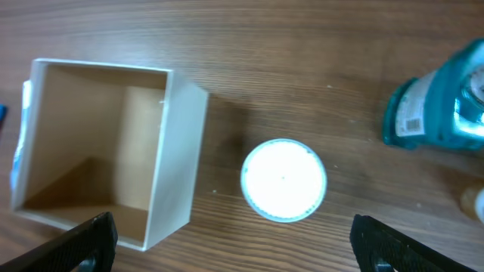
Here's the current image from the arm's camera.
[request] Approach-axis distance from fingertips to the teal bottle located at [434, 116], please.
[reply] 9.8 cm
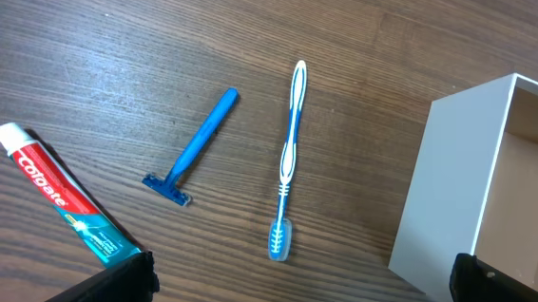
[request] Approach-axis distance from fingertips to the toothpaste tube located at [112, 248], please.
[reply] 12.4 cm
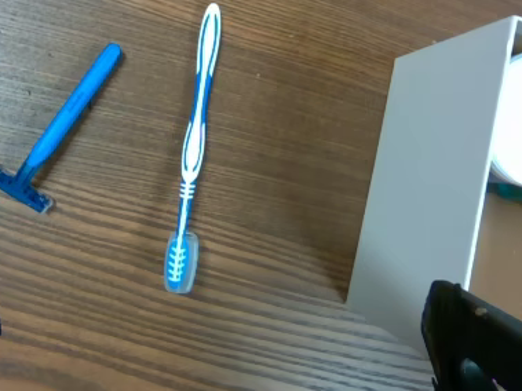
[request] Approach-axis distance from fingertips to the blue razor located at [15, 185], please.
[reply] 15.5 cm
